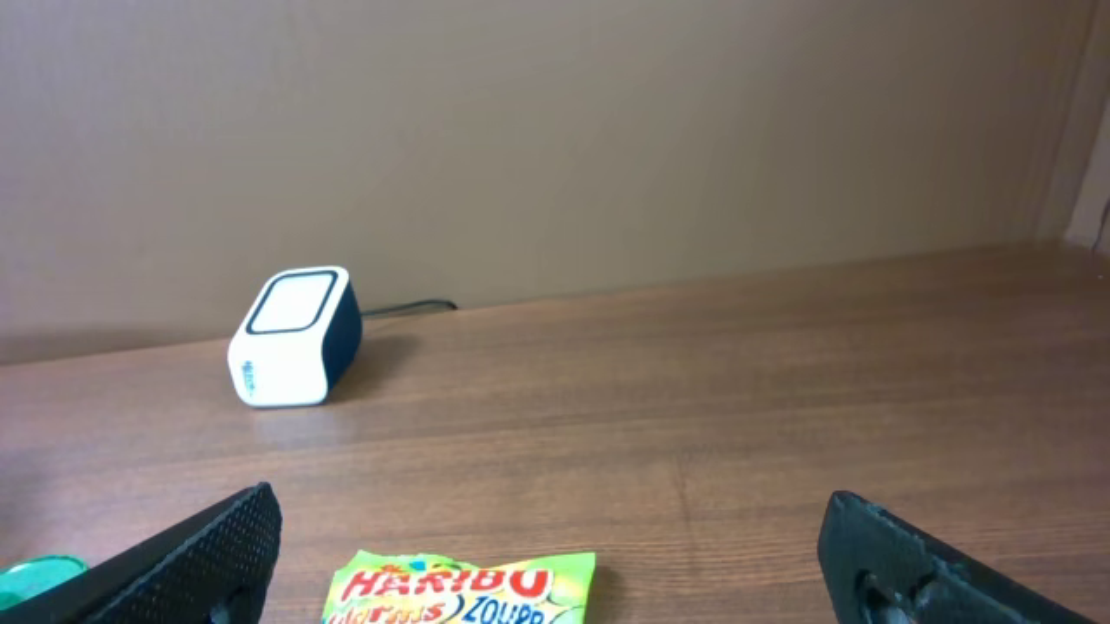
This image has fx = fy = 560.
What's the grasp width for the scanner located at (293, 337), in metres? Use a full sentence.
Width-wise, the scanner located at (293, 337) comes in at 0.110 metres.
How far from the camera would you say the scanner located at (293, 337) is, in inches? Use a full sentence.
The distance between the lens and the scanner located at (293, 337) is 19.0 inches.
